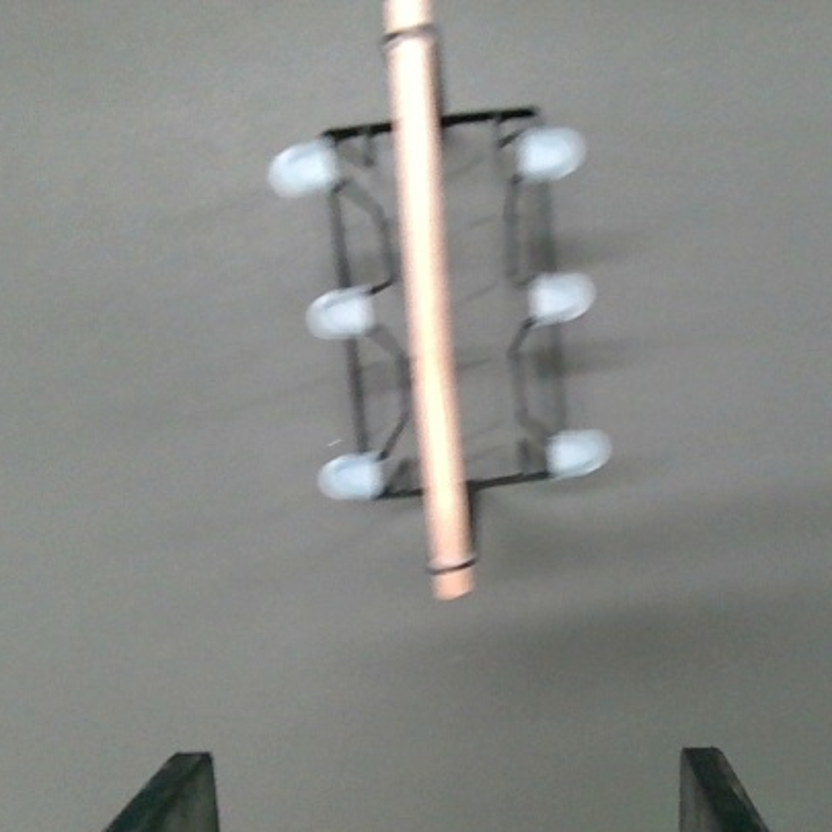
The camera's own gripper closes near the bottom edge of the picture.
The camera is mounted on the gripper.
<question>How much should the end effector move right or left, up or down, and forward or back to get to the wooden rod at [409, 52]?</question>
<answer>Left: 0.026 m / up: 0.226 m / forward: 0.168 m</answer>
